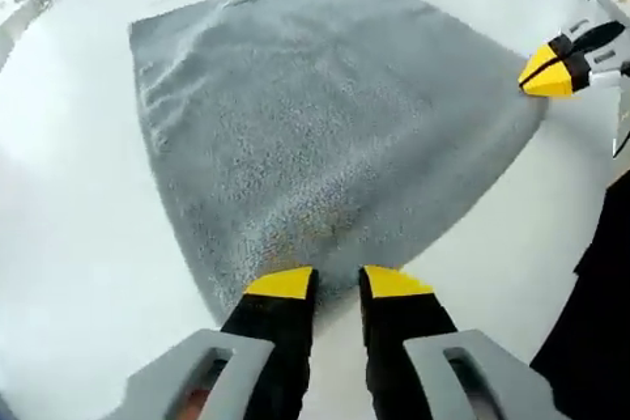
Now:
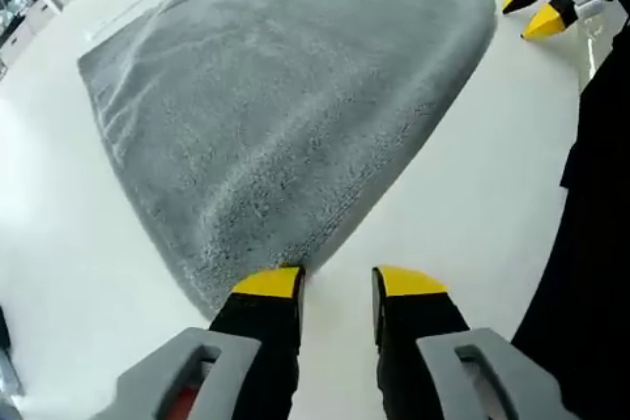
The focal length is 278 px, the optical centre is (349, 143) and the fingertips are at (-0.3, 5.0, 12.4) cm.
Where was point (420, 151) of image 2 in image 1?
[463, 217]
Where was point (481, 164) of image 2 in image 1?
[513, 241]
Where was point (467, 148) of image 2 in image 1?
[503, 223]
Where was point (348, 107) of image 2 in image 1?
[408, 163]
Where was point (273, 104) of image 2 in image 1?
[336, 139]
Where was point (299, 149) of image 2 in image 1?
[356, 195]
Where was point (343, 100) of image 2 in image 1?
[404, 153]
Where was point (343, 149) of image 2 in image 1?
[396, 204]
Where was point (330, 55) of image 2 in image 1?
[398, 103]
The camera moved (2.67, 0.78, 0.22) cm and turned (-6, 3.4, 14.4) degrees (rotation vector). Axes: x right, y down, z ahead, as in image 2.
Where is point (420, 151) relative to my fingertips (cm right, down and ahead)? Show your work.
In image 1: (463, 217)
Lens distortion: too large to triangulate
Depth by eye ≈ 15.8 cm
Right of the camera = (x - centre x) · depth / focal length = (420 - 349) · 15.8 / 278 = 4.0 cm
Down from the camera = (y - centre y) · depth / focal length = (151 - 143) · 15.8 / 278 = 0.5 cm
Offset = (right, down, depth) - fingertips = (4.0, 0.5, 15.8) - (-0.3, 5.0, 12.4) = (4.3, -4.5, 3.4) cm
Would the fingertips close on that exact spot? no
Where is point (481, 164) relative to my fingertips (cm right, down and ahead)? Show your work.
In image 1: (513, 241)
Lens distortion: too large to triangulate
Depth by eye ≈ 15.2 cm
Right of the camera ≈ 7.9 cm
Down from the camera ≈ 1.2 cm
Offset = (right, down, depth) - fingertips = (7.9, 1.2, 15.2) - (-0.3, 5.0, 12.4) = (8.2, -3.8, 2.8) cm
Would the fingertips close on that exact spot? no
